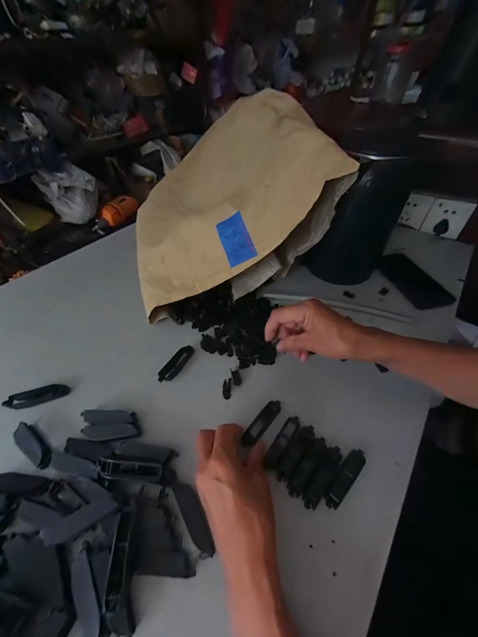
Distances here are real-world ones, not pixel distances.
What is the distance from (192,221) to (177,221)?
46 mm

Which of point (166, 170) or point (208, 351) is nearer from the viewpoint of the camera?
point (208, 351)

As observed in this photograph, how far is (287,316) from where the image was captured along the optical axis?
0.30 metres

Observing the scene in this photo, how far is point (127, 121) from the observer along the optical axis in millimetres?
1700

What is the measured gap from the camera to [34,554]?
236mm

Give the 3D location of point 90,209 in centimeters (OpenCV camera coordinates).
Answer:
(-94.0, -69.2, 153.9)

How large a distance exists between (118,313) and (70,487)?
27.4 centimetres

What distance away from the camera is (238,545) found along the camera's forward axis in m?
0.20

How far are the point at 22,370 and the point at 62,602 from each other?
298mm

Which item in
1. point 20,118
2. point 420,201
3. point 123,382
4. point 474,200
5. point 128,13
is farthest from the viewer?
point 128,13

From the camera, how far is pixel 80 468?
284 mm

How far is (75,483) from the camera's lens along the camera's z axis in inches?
10.74

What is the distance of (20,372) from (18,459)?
0.465ft

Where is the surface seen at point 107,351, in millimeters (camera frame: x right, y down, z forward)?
(-227, 56, 419)

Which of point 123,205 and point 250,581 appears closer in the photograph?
point 250,581

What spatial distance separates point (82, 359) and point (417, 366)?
1.569ft

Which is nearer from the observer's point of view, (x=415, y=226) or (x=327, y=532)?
(x=327, y=532)

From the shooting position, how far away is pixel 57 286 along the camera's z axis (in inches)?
18.99

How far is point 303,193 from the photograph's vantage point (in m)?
0.37

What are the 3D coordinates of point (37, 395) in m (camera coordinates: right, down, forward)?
(-0.289, 0.110, 0.348)

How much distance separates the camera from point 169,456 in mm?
298

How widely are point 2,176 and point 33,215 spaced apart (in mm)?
210

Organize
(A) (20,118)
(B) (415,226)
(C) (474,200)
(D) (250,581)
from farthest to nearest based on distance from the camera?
1. (A) (20,118)
2. (B) (415,226)
3. (C) (474,200)
4. (D) (250,581)
